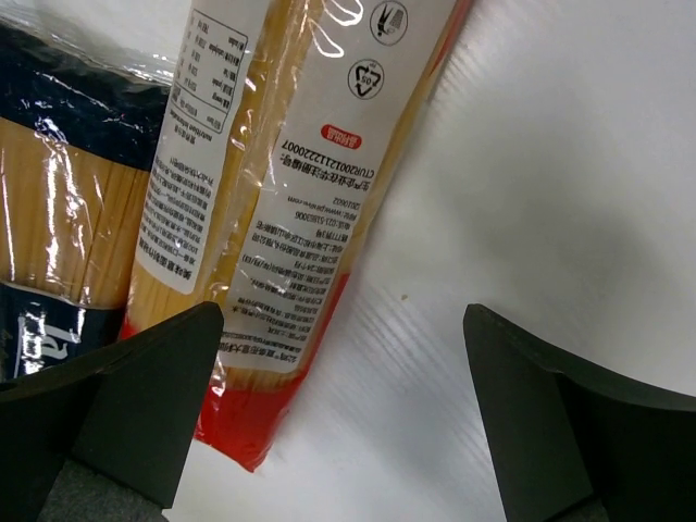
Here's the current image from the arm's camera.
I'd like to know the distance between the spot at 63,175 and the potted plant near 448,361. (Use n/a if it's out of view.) n/a
I'd like the distance from the camera to the dark-label packet. (Use n/a if it's out of view.) 0.162 m
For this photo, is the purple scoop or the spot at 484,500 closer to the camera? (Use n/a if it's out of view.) n/a
